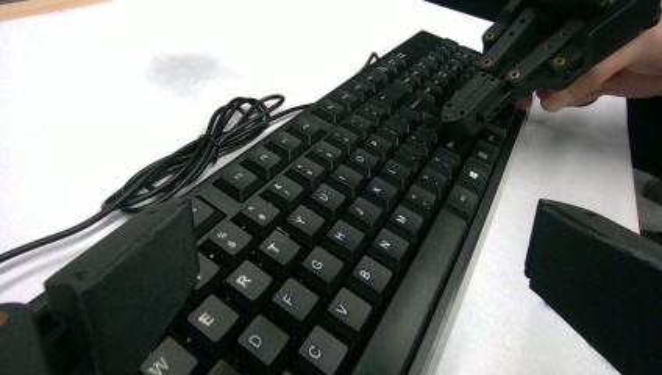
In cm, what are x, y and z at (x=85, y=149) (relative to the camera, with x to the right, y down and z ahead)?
(-14.2, -2.2, 19.6)

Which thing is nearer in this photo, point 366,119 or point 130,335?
point 130,335

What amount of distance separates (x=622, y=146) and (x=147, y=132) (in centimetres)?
37.1

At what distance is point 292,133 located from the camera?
0.658ft

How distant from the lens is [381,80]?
25.8 cm

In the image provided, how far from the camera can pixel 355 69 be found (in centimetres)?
31.3

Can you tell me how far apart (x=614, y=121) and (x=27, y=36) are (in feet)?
1.709

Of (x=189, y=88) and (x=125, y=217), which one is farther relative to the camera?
(x=189, y=88)

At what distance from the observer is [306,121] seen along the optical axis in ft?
0.676

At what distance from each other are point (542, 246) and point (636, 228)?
20.9 centimetres

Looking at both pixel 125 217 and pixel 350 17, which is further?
pixel 350 17

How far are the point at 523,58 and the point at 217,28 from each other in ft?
0.898

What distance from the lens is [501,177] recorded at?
22.8 centimetres

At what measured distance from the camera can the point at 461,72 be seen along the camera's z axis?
0.301 m

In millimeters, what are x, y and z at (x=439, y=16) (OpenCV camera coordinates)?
(150, -232, 459)

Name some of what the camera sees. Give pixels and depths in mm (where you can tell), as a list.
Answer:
- cable [194,157]
- keyboard [344,227]: 156 mm

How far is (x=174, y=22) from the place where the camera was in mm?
330

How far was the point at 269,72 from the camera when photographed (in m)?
0.287
